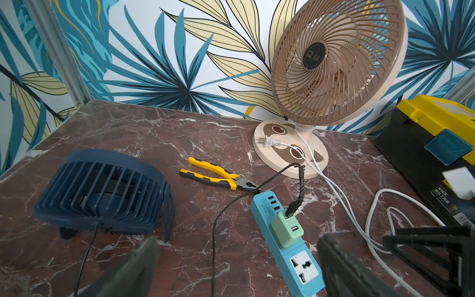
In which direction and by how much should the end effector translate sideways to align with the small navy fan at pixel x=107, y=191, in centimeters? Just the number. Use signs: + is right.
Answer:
-14.4
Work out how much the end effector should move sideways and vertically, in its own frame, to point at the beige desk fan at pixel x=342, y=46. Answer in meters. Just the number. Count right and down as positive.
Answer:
0.187, -0.105
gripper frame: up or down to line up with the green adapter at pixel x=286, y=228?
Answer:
down
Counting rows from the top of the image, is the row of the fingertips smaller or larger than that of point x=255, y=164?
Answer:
larger
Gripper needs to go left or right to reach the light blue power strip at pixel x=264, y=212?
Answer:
right
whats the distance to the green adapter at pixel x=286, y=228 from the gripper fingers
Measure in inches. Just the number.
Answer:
6.9
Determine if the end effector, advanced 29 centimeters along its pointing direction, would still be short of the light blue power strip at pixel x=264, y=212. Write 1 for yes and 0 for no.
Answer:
0
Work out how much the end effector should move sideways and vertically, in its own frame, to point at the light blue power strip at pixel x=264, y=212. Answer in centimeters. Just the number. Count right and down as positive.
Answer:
5.1, 14.9
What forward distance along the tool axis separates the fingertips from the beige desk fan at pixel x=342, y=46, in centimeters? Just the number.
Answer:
27.7
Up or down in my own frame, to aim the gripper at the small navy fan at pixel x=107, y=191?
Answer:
down
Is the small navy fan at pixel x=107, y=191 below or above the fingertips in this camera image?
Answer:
above
